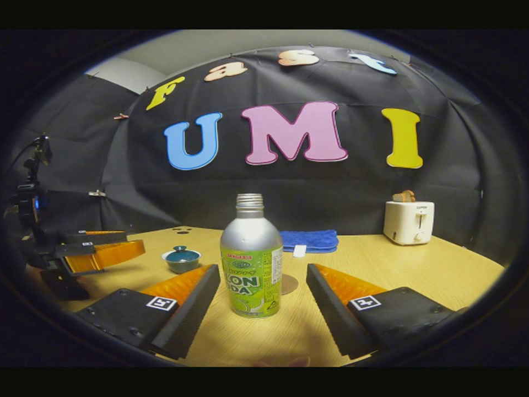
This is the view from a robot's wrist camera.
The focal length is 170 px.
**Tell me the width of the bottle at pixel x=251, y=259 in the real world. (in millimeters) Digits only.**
73

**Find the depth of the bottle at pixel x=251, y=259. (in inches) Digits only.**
7.0

